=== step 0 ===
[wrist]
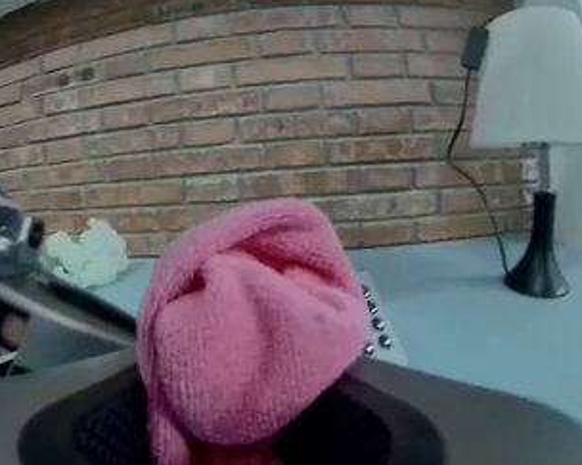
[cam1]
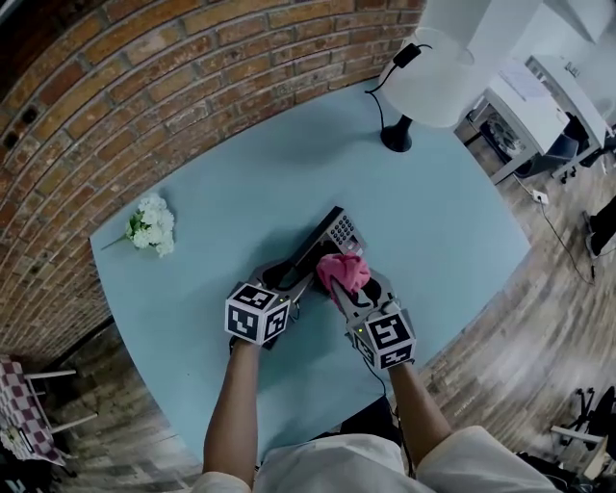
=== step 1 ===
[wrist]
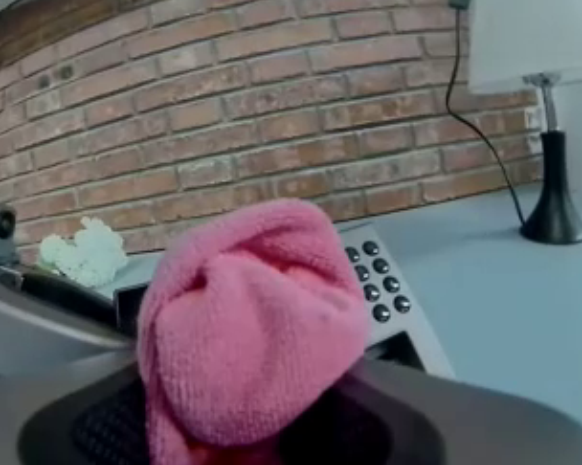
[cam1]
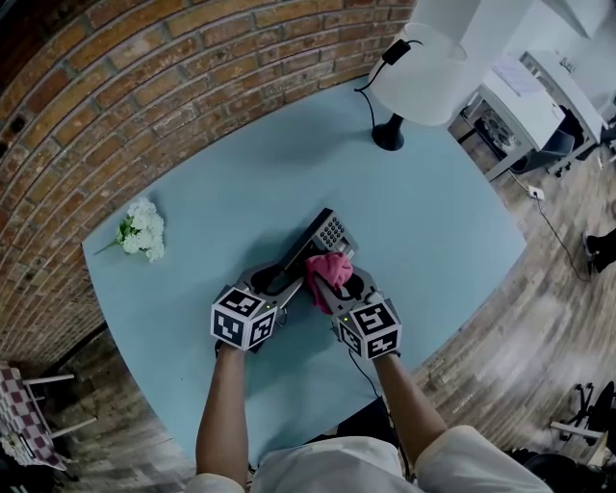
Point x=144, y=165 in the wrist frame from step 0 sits 53.7 centimeters from the camera.
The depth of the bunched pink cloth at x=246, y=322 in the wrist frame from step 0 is 7.1 centimeters.
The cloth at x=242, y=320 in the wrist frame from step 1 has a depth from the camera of 7.2 centimeters.
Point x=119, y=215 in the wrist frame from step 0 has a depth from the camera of 55.5 centimeters.
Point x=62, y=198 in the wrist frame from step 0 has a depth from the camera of 53.5 centimeters.
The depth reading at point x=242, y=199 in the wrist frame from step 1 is 54.9 centimeters.
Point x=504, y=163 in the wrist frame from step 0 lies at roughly 59.3 centimeters from the camera.
